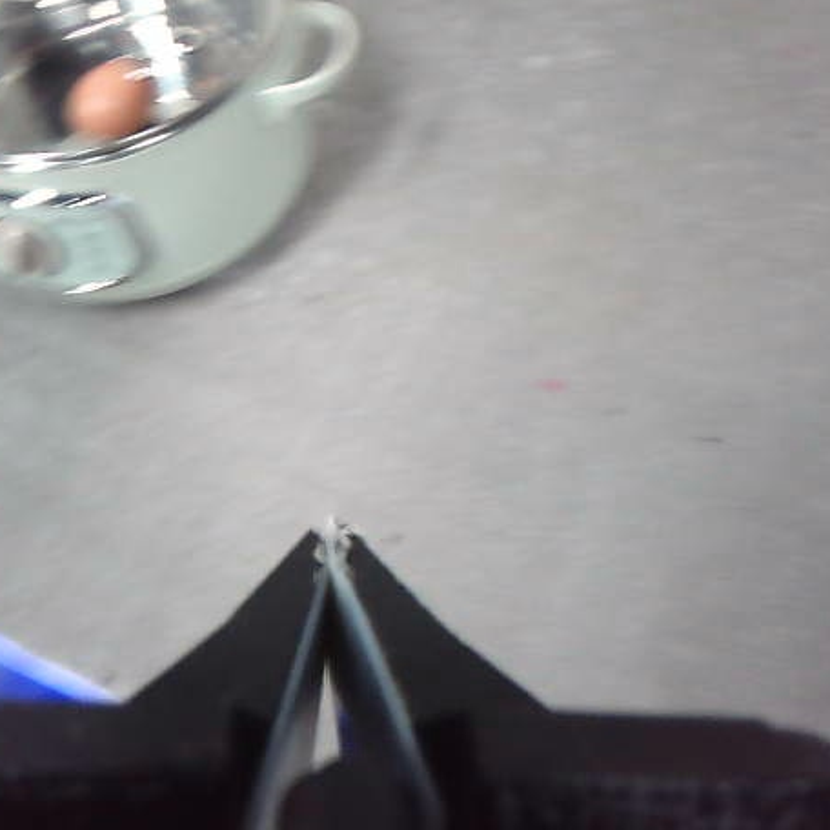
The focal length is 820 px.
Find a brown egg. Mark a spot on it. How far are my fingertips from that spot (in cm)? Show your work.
Where the fingertips would meet: at (337, 549), depth ~ 13.4 cm
Brown egg: at (108, 102), depth ~ 48.3 cm
Forward = object depth - fingertip depth = 48.3 - 13.4 = 34.9 cm
Right of the fingertips ~ -13.5 cm
Down from the fingertips ~ -19.5 cm
Distance = sqrt(forward**2 + right**2 + down**2) = sqrt(34.9**2 + (-13.5)**2 + (-19.5)**2) = 42.2 cm
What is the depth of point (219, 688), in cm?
8.1
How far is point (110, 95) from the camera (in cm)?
48.4
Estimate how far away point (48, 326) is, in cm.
51.4
